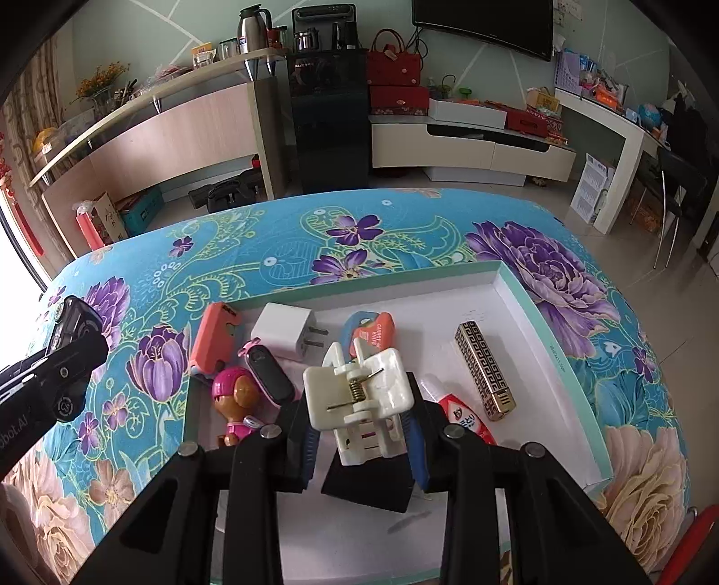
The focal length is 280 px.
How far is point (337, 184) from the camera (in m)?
1.224
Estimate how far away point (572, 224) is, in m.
1.153
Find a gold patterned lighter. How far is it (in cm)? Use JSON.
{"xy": [498, 401], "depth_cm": 16.9}
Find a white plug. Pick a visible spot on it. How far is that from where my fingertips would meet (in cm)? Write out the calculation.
Where the fingertips would meet: at (360, 385), depth: about 12.9 cm
White plug: at (283, 327), depth: about 21.4 cm
Forward = object depth - fingertip depth = 21.4 - 12.9 = 8.5 cm
Right of the fingertips: about -6.1 cm
Down from the fingertips: about -2.2 cm
Distance = sqrt(forward^2 + right^2 + down^2) = sqrt(8.5^2 + (-6.1)^2 + (-2.2)^2) = 10.7 cm
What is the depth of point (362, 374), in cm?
9.5
